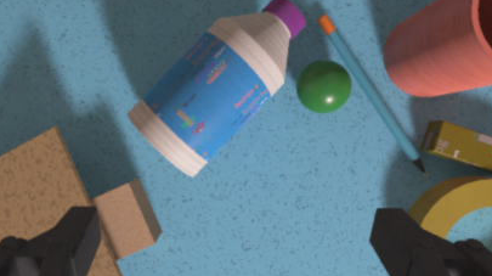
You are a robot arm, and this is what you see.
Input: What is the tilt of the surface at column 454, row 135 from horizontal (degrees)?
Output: around 0 deg
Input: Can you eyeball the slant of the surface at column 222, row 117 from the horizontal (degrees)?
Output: around 37 deg
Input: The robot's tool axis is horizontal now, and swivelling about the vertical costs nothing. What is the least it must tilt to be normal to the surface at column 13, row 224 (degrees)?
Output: around 72 deg
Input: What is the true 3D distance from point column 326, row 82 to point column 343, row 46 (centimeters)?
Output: around 5 cm
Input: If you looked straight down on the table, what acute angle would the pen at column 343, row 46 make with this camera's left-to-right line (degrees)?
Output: around 57 deg
